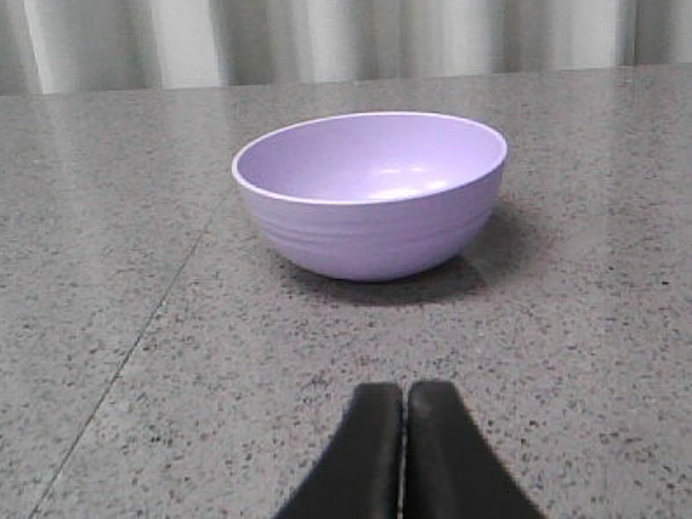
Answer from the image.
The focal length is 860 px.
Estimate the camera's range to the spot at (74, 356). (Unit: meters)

approximately 0.382 m

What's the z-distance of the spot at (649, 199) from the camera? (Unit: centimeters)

approximately 48.0 cm

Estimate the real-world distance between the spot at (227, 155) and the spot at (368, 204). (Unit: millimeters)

approximately 279 mm

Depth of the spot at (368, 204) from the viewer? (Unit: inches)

approximately 14.0 in

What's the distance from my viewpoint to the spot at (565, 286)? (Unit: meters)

approximately 0.396 m

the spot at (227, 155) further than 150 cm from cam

no

